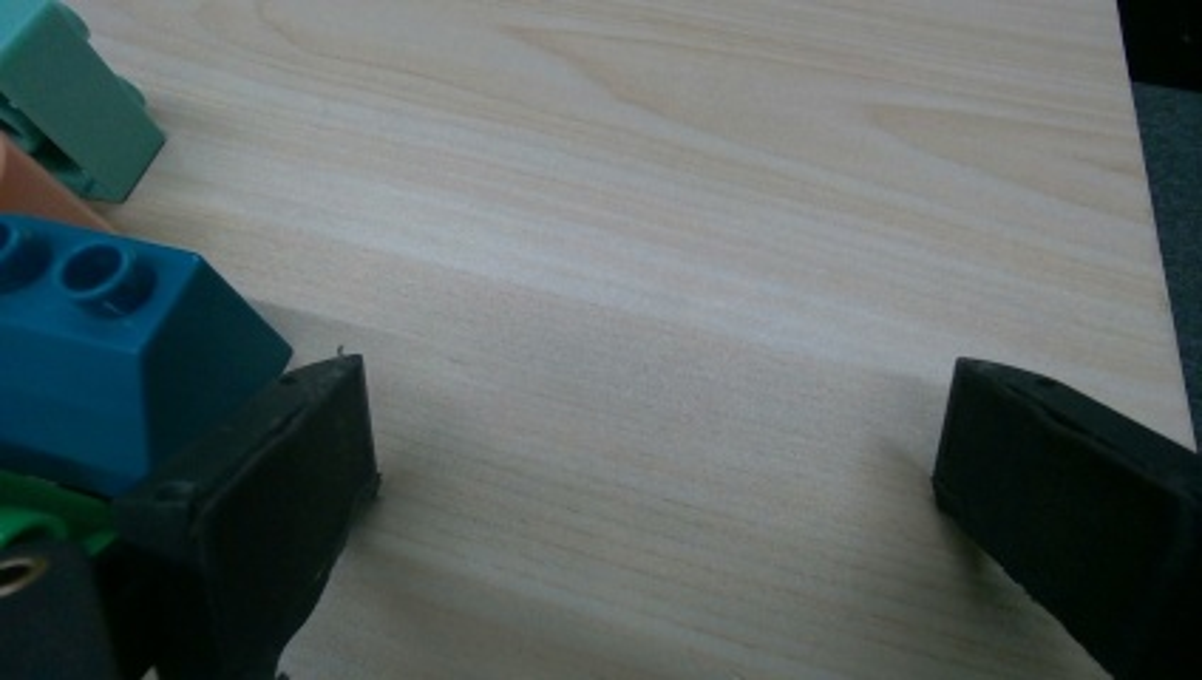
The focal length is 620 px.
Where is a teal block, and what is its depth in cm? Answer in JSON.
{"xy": [77, 120], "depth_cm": 11.4}
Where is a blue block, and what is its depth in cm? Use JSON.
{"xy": [140, 349], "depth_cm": 7.7}
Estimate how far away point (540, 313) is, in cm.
11.4
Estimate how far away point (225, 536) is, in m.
0.056
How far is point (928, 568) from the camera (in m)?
0.094
